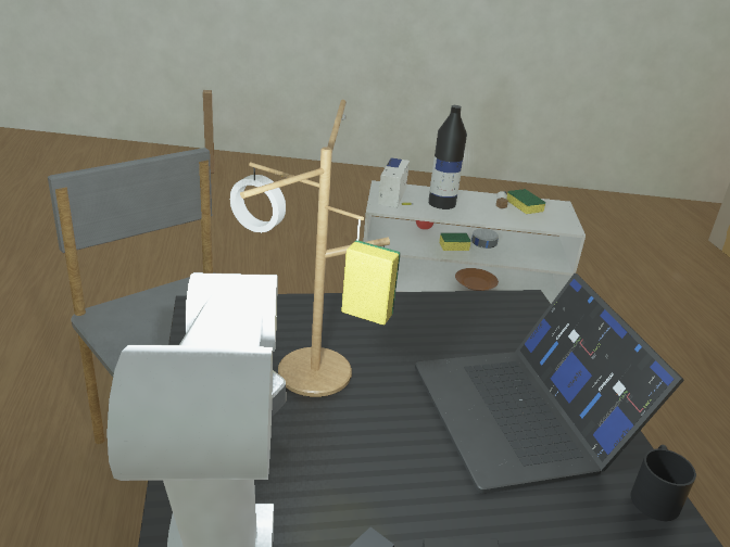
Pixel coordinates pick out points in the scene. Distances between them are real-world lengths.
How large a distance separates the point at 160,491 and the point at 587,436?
27.52 inches

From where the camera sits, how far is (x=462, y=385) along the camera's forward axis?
127.4 cm

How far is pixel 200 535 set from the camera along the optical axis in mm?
580

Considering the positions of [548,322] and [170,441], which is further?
[548,322]

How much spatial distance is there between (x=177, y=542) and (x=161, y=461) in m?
0.273

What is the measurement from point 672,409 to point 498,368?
1382mm

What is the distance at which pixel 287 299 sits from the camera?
150.9 centimetres

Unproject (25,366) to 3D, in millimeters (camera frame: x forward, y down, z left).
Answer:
(2332, 315, 1149)

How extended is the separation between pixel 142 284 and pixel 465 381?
190.7 centimetres

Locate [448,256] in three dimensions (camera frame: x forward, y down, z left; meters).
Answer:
(2.122, -0.052, -0.259)

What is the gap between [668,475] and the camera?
1.085 m

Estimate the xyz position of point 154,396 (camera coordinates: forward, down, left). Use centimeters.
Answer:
(44.3, 8.0, 13.6)

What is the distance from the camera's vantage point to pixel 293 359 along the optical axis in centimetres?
130.0

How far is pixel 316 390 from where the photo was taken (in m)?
1.228

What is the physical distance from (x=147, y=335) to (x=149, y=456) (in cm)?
139.0

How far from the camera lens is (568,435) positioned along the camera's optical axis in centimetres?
117.7

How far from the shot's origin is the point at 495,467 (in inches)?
43.30

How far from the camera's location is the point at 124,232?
181.5 centimetres

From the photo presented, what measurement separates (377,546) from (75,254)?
1.181 metres
